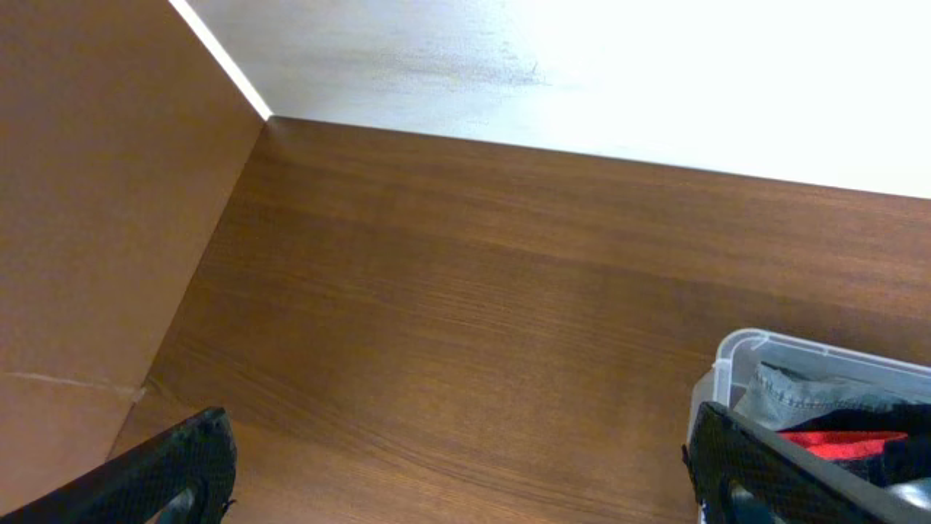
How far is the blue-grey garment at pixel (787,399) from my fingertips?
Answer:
About 39.9cm from the blue-grey garment at pixel (787,399).
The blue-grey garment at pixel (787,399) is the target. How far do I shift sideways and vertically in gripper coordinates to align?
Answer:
Move 26.3cm right and 19.8cm down.
